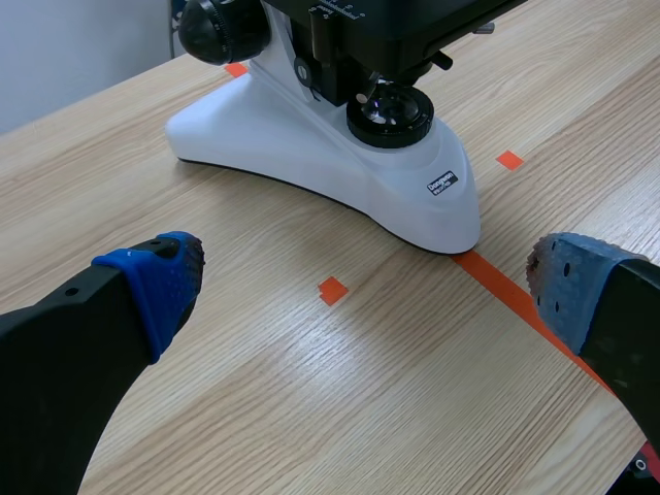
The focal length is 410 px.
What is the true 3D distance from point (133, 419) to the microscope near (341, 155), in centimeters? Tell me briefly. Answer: Somewhere around 23.5 cm.
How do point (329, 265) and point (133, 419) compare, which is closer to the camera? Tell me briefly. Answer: Point (133, 419) is closer to the camera.
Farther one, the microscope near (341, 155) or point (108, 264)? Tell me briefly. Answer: The farther one is the microscope near (341, 155).
